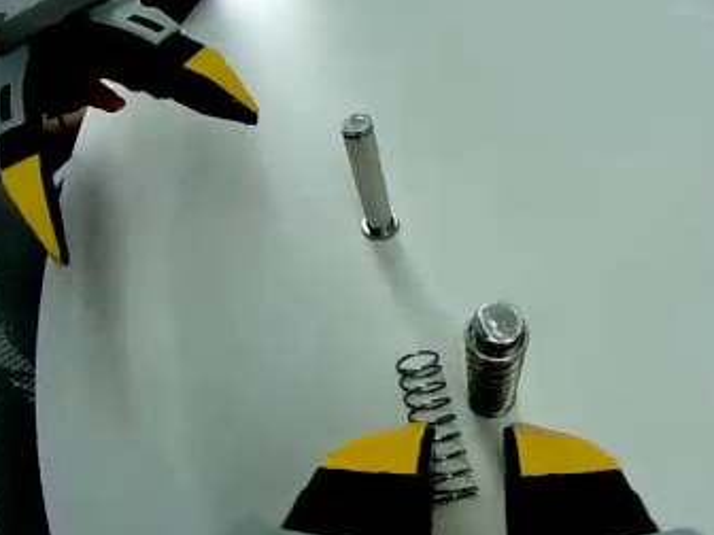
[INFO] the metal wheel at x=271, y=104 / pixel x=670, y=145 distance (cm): Not visible.
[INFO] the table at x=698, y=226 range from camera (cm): 16
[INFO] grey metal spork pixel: Not found.
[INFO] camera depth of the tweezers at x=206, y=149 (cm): Not in this picture.
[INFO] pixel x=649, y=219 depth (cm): 17
